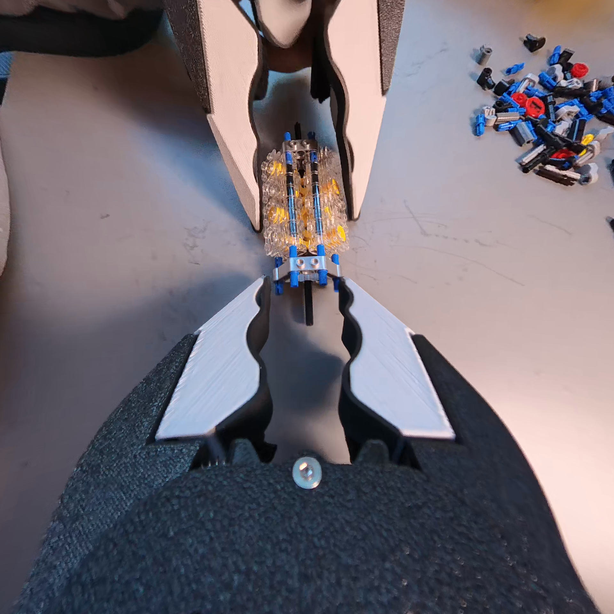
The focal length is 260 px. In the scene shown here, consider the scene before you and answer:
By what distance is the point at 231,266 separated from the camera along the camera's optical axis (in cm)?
17.0

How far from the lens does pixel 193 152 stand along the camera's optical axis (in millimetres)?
192

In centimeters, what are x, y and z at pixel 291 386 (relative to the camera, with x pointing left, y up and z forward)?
(0.9, -4.7, 15.0)

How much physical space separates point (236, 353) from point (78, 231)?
173 millimetres

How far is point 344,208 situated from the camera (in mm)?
162

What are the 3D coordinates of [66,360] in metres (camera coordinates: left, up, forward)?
(0.144, -0.032, 0.154)

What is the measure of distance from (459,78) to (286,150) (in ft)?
0.56

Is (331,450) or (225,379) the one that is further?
(331,450)

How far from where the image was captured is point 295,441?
0.14 meters

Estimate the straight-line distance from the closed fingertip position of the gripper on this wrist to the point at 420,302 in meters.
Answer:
0.07

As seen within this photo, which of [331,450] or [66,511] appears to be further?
[331,450]

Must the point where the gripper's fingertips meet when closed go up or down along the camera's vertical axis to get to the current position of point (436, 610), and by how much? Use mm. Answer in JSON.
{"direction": "down", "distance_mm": 58}

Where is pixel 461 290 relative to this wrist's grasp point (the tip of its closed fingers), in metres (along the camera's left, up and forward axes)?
(-0.099, -0.004, 0.012)

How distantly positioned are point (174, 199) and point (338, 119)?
12.1 cm

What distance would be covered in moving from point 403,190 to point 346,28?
0.310 ft

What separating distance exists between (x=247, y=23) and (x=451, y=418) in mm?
173

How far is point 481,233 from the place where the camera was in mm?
175

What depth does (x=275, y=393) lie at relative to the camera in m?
0.15

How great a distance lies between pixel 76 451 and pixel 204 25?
221mm

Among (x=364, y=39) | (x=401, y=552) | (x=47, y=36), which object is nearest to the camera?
(x=401, y=552)

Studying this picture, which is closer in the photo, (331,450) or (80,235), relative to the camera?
(331,450)

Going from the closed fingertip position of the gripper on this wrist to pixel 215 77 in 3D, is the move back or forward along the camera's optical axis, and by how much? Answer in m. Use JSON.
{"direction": "back", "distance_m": 0.031}

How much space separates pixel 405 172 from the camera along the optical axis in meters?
0.19

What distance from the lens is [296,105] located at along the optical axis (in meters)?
0.20

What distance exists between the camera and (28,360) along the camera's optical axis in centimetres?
15.4

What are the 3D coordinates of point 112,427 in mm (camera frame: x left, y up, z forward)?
(48, -30, 64)

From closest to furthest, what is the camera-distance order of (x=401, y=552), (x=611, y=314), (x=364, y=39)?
(x=401, y=552) < (x=364, y=39) < (x=611, y=314)
